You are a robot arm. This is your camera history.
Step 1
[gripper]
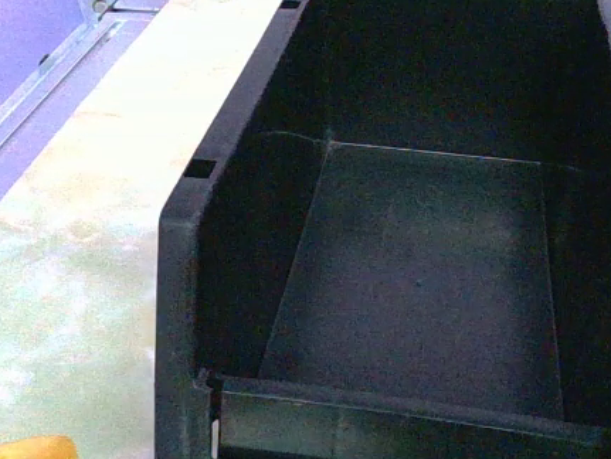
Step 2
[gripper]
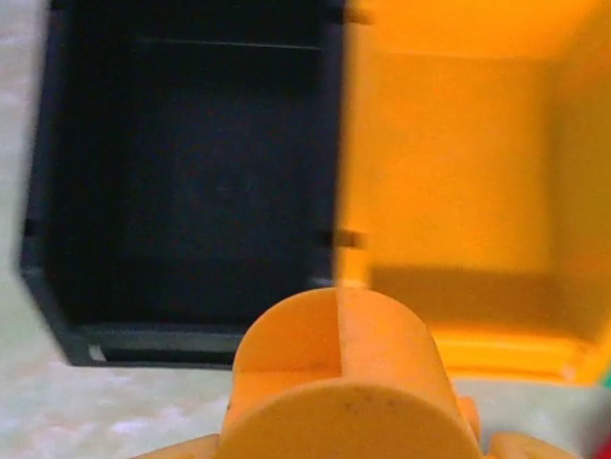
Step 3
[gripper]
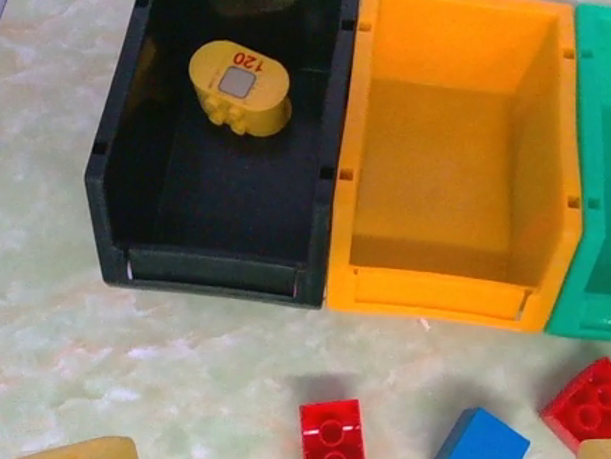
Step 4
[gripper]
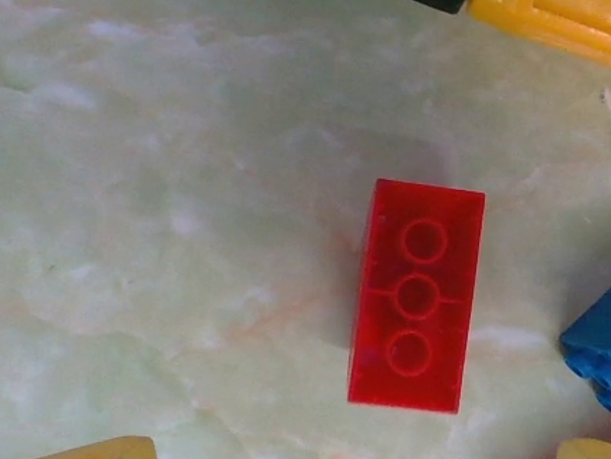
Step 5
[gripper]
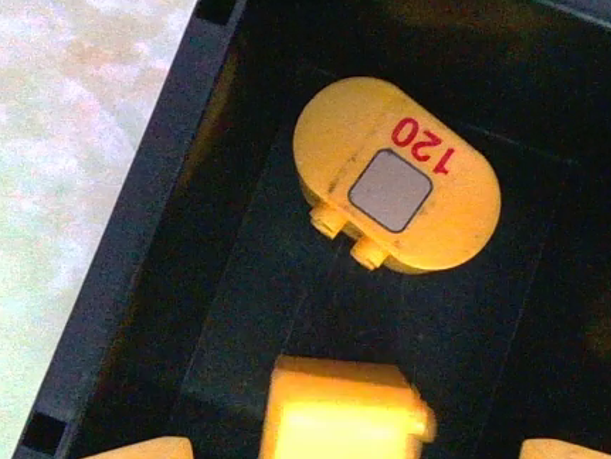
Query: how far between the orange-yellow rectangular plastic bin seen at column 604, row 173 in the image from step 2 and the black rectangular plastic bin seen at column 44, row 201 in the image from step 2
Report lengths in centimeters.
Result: About 23 cm.
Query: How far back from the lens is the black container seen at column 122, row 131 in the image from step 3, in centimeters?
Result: About 29 cm.
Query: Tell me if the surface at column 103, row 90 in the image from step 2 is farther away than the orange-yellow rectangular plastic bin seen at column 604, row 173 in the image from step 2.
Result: Yes.
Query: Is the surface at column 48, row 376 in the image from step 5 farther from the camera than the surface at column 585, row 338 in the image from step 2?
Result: No.
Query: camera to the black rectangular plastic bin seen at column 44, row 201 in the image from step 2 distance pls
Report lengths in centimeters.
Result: About 22 cm.
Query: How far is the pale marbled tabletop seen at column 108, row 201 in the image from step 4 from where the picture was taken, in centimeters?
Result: About 18 cm.
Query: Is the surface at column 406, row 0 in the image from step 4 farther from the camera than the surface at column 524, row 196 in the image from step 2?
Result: No.
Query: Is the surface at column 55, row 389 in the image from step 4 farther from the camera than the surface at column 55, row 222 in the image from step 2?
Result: No.
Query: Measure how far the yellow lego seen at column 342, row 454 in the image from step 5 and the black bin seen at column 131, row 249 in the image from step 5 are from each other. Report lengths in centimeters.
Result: About 7 cm.
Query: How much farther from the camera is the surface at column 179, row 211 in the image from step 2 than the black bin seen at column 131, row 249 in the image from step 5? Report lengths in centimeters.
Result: 18 cm.
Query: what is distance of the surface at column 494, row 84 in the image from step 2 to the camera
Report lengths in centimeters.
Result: About 29 cm.
